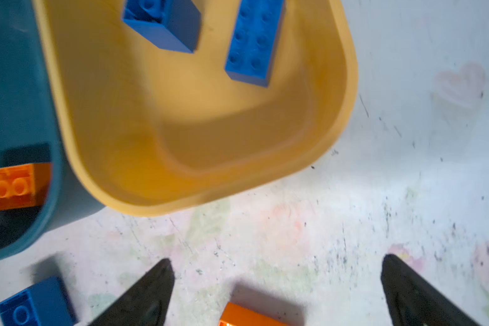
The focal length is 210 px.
Relative to the end effector, the small blue brick located at <162, 13> falls on the left.
The depth of the yellow tub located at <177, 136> is 177 mm.
The yellow tub lies to the gripper's left.
The z-distance from the camera to the small blue brick located at <162, 13> is 146 mm.
